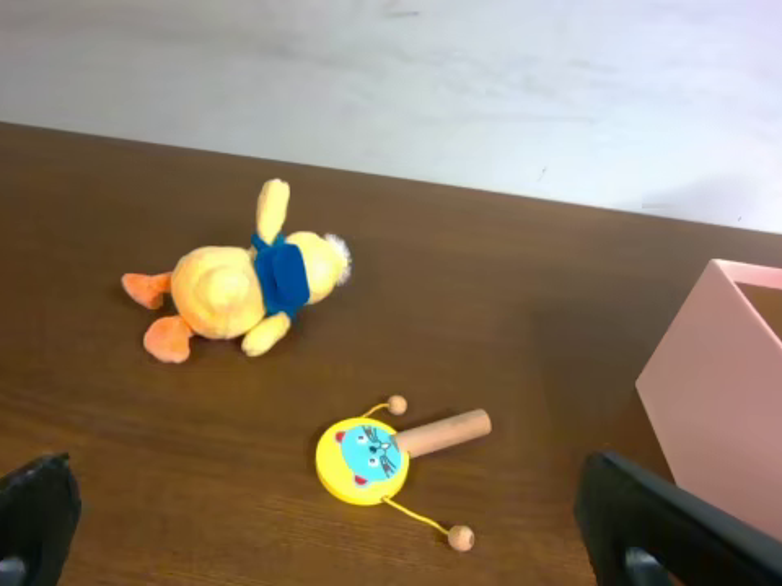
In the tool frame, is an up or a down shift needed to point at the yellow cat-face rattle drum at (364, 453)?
down

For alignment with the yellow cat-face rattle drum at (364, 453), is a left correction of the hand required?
No

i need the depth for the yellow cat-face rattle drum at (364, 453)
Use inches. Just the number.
11.1

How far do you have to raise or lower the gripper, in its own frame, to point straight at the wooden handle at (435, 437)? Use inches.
down: 5.1

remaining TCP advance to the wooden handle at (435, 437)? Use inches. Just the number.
6.3

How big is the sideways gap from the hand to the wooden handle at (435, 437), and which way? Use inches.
right: 2.3

